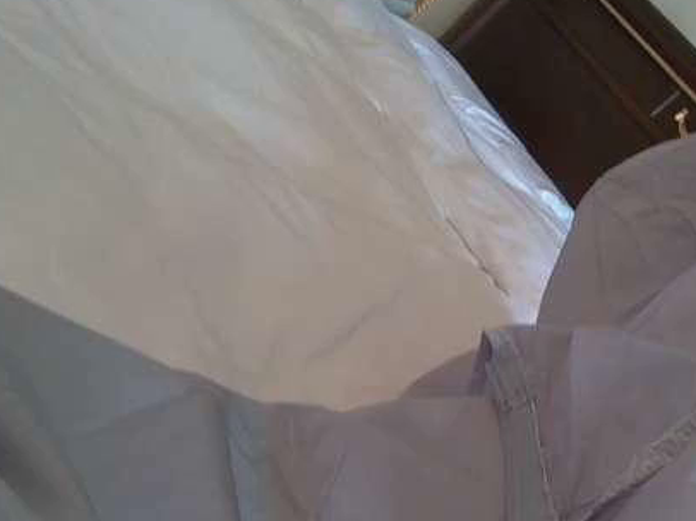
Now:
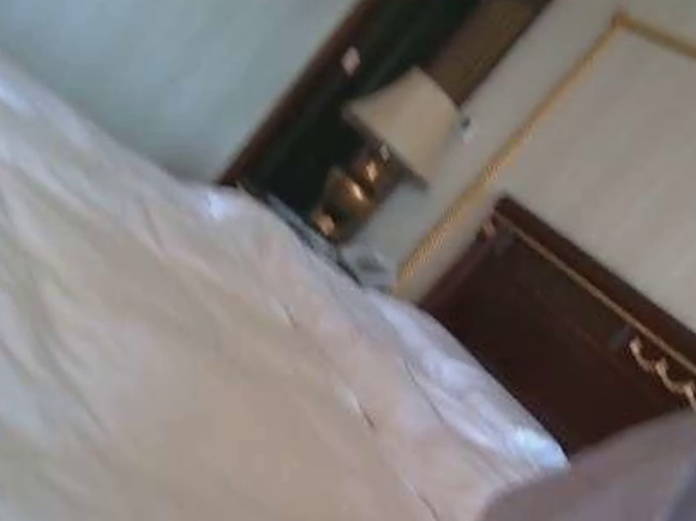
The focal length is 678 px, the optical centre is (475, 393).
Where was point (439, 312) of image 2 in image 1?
[461, 53]
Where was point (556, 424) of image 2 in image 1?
[578, 195]
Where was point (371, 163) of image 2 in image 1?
out of view
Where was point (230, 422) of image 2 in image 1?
[241, 74]
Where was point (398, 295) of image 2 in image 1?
[418, 26]
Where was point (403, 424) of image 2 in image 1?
[434, 142]
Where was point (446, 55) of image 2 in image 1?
out of view
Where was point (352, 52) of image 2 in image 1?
out of view
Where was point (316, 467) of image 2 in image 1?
[342, 155]
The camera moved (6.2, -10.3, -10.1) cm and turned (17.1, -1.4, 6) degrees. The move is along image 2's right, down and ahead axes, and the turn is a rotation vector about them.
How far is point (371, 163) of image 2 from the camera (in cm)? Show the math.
Match in image 1: out of view, so can't triangulate
Depth by eye ≈ 266.7 cm
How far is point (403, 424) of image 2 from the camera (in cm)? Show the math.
Match in image 1: (434, 142)
Lens distortion: small
Without the rotation = (434, 142) rotated by (-17.1, 1.4, -6) degrees = (438, 359)
Shift in y = 359 - 424 = -65 px
Pixels from centre = 359 - 393 = -34 px
Depth = (focal length × move down - pixels from centre × move ahead) / shift = (678 × (-10.3) - (-34) × (-10.1)) / (-65) = (-6983.4 - 343.4) / (-65) = -7326.8 / (-65) = 112.7 cm
